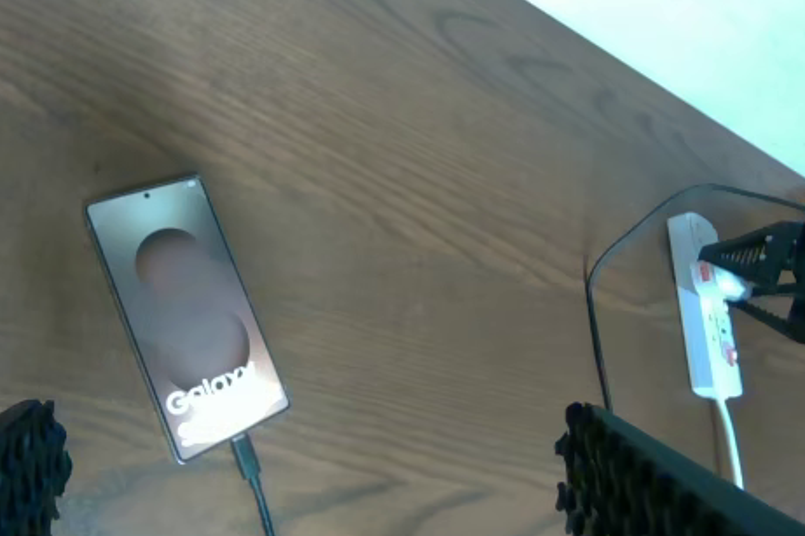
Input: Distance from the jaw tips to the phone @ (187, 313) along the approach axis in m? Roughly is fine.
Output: Still 0.22 m.
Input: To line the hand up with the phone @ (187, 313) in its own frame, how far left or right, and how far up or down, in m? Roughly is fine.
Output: It's 0.08 m left and 0.12 m down in the gripper's frame.
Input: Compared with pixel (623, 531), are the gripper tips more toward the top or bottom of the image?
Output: The gripper tips are closer to the top edge than pixel (623, 531).
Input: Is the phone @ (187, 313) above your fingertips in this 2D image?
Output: Yes.
